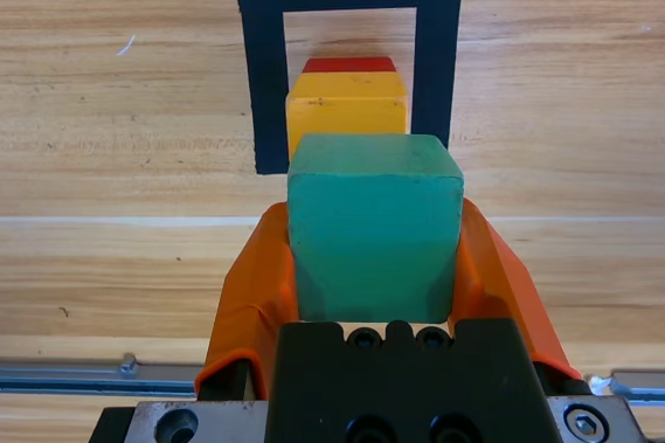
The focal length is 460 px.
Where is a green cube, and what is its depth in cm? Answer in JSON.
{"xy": [375, 200], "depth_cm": 11.0}
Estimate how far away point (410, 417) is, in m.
0.065
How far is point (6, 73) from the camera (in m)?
0.233
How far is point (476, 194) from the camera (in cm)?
25.1
